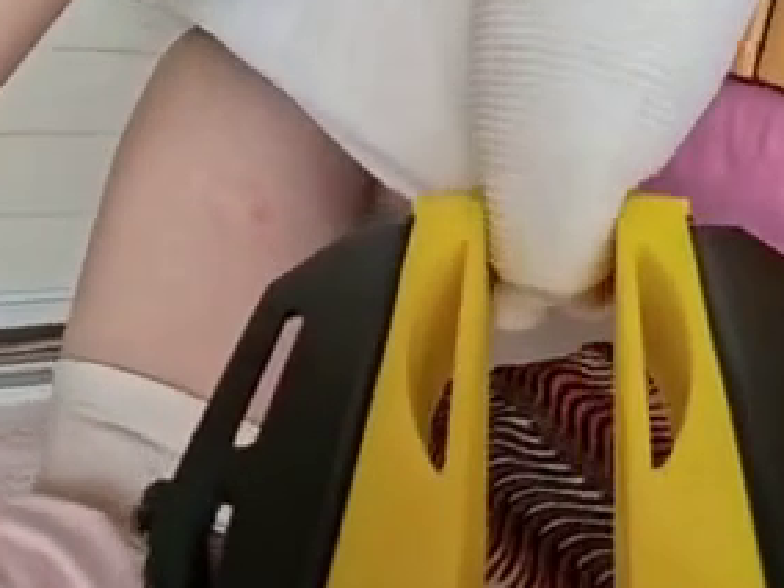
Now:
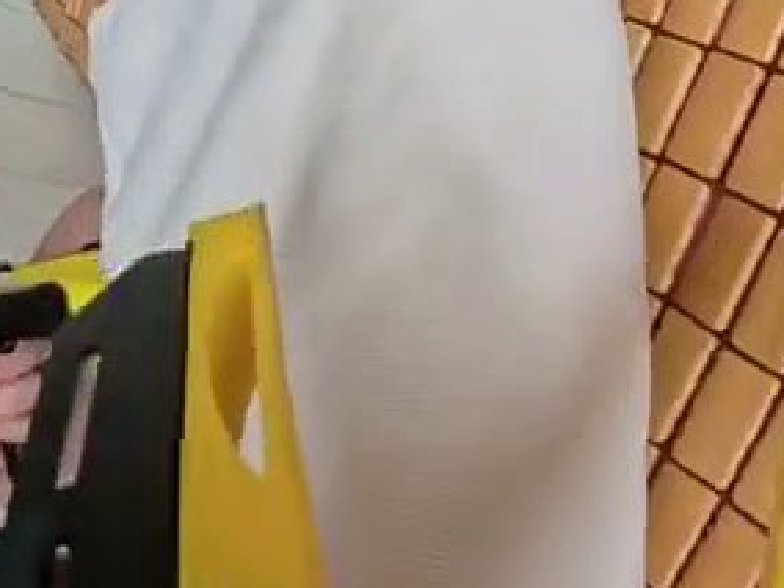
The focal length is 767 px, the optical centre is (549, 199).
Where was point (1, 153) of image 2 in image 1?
[97, 113]
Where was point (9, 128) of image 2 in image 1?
[101, 85]
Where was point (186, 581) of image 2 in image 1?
on the gripper
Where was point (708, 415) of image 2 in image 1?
out of view
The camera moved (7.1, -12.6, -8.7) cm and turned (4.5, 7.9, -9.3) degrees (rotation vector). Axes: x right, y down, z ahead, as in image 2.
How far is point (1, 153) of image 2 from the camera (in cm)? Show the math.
In image 1: (97, 113)
Lens distortion: too large to triangulate
Depth ≈ 129.8 cm
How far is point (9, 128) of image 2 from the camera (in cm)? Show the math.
In image 1: (101, 85)
Lens distortion: too large to triangulate
Depth ≈ 129.0 cm
